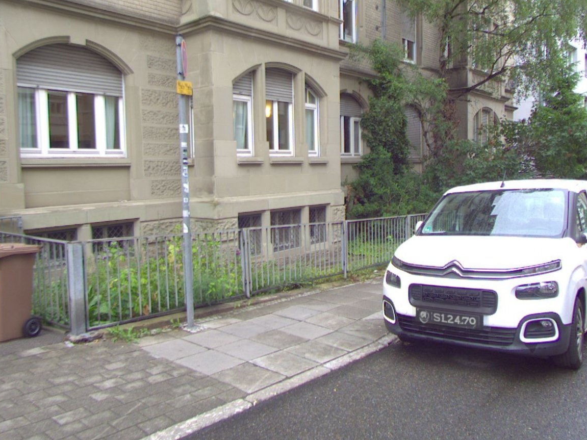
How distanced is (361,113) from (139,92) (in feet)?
26.9

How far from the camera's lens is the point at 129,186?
30.8 feet

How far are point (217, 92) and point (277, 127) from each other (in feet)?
6.84

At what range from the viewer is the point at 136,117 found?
30.5 feet

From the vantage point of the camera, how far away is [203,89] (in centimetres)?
964

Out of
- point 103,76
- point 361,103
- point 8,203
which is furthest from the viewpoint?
point 361,103

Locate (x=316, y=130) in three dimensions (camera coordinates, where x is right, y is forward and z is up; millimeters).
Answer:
(553, 12357, 2111)

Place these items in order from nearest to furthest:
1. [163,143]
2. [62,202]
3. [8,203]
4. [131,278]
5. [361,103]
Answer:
[131,278], [8,203], [62,202], [163,143], [361,103]

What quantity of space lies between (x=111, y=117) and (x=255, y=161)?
9.52 ft

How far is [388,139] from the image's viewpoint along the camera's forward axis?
53.1ft

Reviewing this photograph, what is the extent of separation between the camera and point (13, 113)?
759 cm

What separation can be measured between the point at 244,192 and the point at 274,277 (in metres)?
2.47

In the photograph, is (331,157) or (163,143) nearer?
(163,143)

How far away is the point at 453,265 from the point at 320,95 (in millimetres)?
8248

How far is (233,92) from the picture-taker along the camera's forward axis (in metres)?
9.94

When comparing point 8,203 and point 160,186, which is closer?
point 8,203

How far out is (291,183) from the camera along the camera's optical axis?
11306 millimetres

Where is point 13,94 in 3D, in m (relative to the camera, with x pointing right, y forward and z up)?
(-4.33, 7.59, 1.87)

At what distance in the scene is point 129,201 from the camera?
930 cm

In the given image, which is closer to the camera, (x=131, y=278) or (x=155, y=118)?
(x=131, y=278)

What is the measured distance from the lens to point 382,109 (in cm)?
1391

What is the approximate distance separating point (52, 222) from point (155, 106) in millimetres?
2875

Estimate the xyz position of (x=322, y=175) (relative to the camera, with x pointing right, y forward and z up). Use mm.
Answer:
(691, 12170, 1038)
